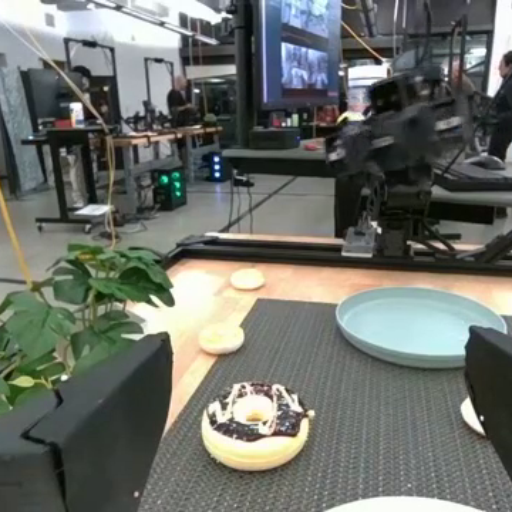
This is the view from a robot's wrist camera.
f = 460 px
Q1. If rows were numbered upward starting from the bottom edge, which of the potted green plant or the donut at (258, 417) would be in a lower-numbered row?
A1. the donut

Q2. If the items were numbered upward starting from the bottom of the picture, which of the donut or the potted green plant gets the larger number?
A2. the potted green plant

Q3. After a 90-degree clockwise rotation of the image, is the donut positioned above or below the potted green plant?
A3. below

Q4. If you had to point to where the potted green plant is, would you point right or left of centre?
A4. left

